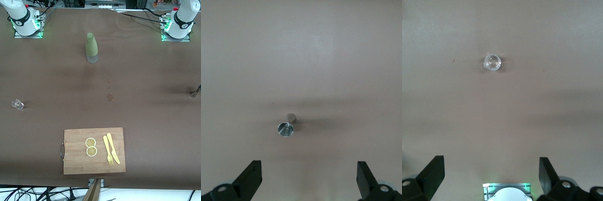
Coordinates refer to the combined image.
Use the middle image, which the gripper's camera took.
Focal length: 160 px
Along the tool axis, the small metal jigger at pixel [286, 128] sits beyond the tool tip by 33.8 centimetres.
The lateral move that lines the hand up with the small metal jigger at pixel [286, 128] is 9.7 centimetres to the left.
